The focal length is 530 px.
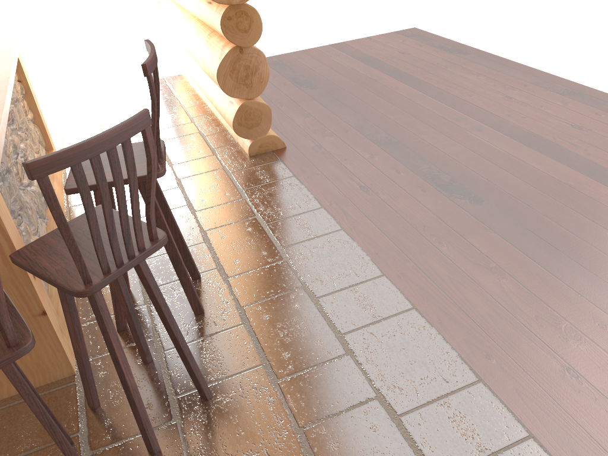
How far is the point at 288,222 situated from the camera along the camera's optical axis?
343 cm

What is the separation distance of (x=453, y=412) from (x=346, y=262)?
1103mm

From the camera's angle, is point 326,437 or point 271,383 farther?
point 271,383

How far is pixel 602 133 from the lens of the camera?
13.5 feet

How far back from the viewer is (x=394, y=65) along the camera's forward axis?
19.5 feet

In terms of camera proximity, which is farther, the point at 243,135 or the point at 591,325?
the point at 243,135

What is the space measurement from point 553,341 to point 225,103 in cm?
301

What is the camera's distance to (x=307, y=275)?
2965mm

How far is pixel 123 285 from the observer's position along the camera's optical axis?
2155mm

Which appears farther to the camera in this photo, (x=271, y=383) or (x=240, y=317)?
(x=240, y=317)

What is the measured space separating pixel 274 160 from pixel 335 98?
139 cm

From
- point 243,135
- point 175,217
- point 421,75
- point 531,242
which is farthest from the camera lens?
point 421,75

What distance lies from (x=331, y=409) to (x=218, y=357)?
0.61m

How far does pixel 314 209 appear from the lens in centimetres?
354

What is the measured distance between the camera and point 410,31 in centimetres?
709

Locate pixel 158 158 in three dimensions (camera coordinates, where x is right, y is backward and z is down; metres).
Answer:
(-0.65, -2.35, -0.31)

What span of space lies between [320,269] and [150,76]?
1.43m

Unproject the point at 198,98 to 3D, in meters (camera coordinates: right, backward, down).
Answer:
(-1.12, -5.57, -1.37)

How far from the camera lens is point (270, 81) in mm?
5855

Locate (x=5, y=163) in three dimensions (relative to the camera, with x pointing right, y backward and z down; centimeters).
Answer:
(-144, -253, -31)

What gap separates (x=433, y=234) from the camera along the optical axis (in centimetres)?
319

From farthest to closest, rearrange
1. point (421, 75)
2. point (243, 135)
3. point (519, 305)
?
point (421, 75)
point (243, 135)
point (519, 305)

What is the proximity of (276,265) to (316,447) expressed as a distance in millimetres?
1200
